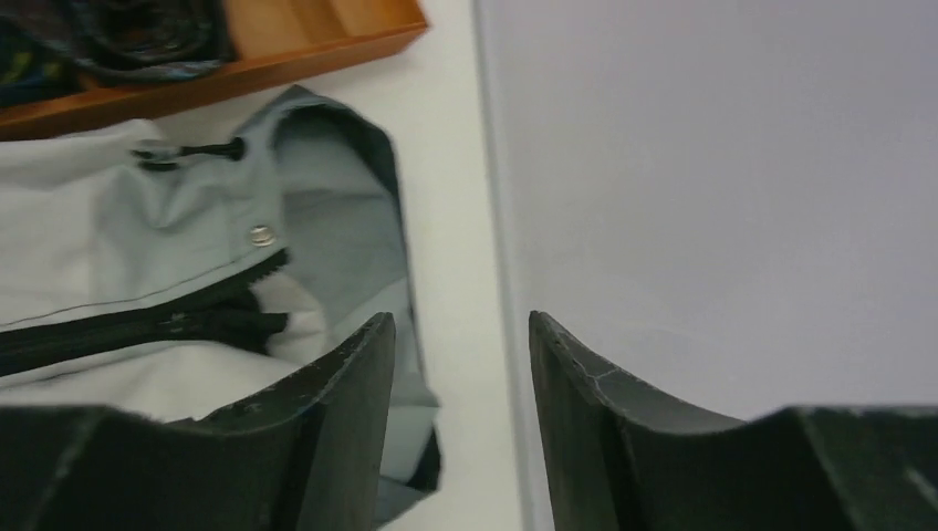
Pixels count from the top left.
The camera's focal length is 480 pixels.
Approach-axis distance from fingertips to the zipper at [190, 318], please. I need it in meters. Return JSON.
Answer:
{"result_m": 0.034}
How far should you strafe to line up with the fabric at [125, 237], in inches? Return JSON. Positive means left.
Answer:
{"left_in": 5.5}
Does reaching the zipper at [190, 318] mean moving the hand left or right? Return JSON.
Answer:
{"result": "left"}
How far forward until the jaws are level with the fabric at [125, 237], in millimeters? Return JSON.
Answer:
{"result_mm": 51}
